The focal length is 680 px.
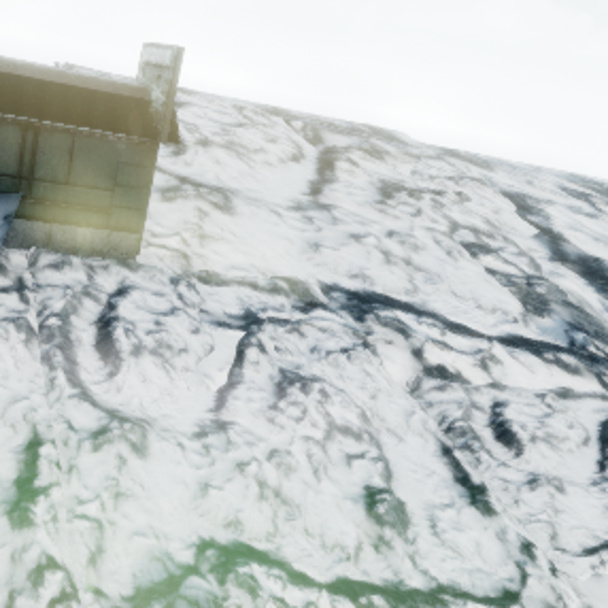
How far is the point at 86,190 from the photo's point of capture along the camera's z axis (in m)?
12.7

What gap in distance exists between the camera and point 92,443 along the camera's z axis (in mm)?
8415

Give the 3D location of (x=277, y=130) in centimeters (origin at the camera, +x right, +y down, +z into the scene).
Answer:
(-122, -701, 2785)

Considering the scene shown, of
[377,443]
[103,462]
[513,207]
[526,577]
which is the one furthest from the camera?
[513,207]

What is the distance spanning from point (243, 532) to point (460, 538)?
123 inches

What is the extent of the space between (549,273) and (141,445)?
643 inches

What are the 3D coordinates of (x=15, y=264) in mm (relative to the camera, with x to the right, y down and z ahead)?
(-5302, -727, 11792)

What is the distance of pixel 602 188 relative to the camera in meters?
37.1

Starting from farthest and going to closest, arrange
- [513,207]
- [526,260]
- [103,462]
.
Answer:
1. [513,207]
2. [526,260]
3. [103,462]

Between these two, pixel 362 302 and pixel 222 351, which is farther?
pixel 362 302

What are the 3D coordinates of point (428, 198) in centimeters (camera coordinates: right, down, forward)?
(401, -356, 2428)

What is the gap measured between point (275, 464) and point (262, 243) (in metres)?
8.19

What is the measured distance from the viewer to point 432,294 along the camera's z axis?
685 inches

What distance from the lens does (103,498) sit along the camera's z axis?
7.75 metres

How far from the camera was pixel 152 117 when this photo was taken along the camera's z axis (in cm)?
1345

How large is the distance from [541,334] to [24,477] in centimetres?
1308

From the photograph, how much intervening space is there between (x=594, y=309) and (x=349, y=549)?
45.3 feet

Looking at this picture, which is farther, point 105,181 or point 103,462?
point 105,181

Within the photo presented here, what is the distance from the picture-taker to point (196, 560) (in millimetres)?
7637

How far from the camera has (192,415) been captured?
9952 millimetres

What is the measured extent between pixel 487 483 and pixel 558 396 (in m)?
4.12

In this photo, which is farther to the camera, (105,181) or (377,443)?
(105,181)

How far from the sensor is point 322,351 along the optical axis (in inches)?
497
